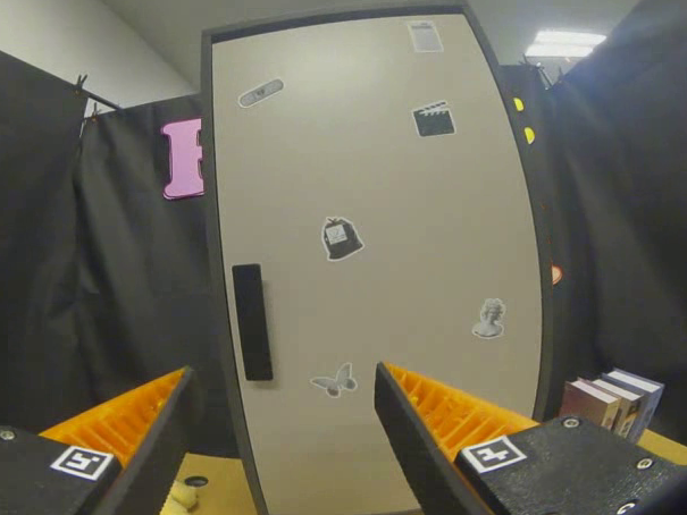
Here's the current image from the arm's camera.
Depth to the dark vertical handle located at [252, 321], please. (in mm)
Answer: 363 mm
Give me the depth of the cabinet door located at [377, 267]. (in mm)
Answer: 371 mm
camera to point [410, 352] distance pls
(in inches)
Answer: 14.7 in
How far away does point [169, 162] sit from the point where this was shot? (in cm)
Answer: 118.9 cm
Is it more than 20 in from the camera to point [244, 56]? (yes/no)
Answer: no
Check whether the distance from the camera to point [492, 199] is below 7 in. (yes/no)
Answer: no
